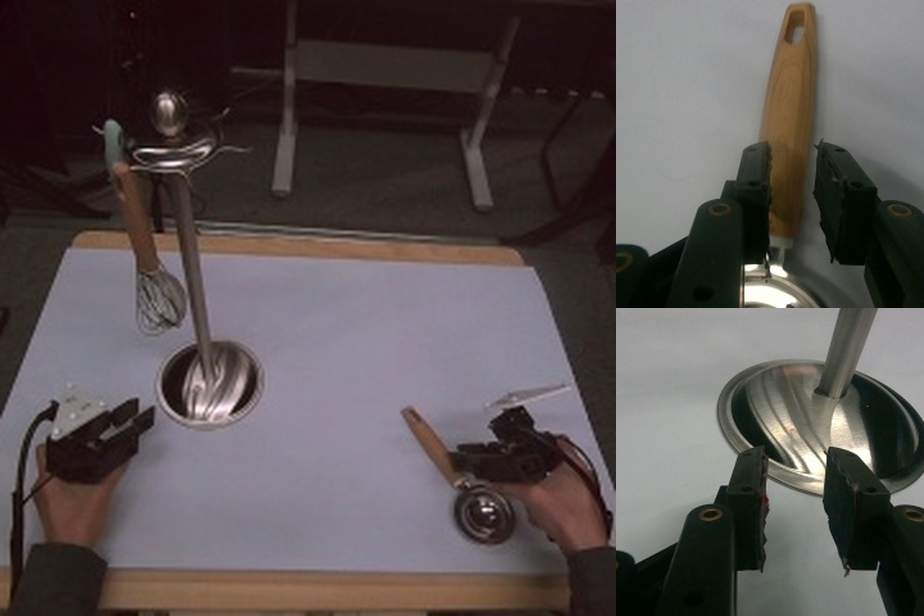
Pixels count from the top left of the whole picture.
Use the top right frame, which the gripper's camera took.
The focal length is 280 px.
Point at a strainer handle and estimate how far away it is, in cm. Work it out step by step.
Location: (789, 96)
Endpoints: (762, 121), (813, 125)
Size in pixels = sqrt((813 - 762)^2 + (125 - 121)^2) = 51 px
Physical size: about 2.6 cm
Distance from the camera = focal length * physical size / size in pixels = 280 * 2.6 / 51 = 14.3 cm
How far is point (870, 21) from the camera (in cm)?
14.6
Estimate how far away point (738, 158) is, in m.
0.14
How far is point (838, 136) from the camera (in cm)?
13.6
